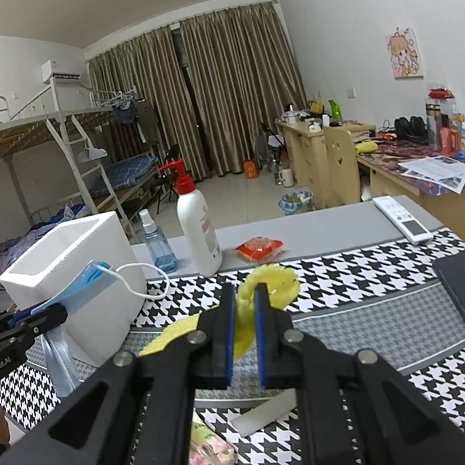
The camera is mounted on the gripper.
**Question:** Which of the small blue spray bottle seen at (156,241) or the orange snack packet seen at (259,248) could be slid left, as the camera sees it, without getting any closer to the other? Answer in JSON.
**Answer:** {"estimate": "the small blue spray bottle"}

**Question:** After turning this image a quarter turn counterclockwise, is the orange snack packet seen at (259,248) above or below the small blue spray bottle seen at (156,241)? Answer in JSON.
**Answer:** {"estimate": "above"}

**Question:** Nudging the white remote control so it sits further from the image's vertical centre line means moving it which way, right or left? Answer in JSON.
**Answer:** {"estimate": "right"}

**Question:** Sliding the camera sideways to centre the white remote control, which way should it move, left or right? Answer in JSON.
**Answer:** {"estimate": "right"}

